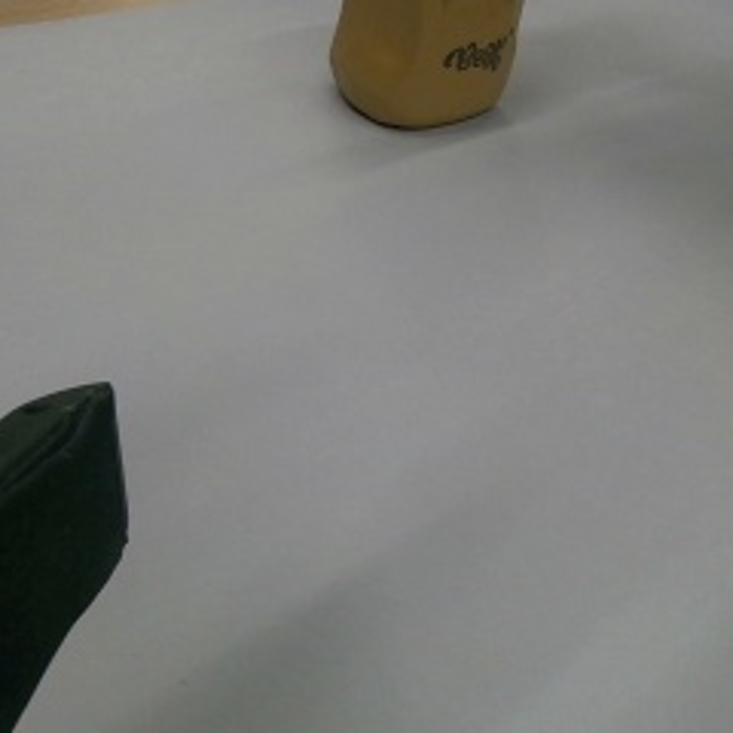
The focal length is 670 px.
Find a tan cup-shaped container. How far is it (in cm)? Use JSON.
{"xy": [423, 53], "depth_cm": 27.2}
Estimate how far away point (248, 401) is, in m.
0.184
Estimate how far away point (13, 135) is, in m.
0.266
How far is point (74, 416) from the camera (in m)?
0.078
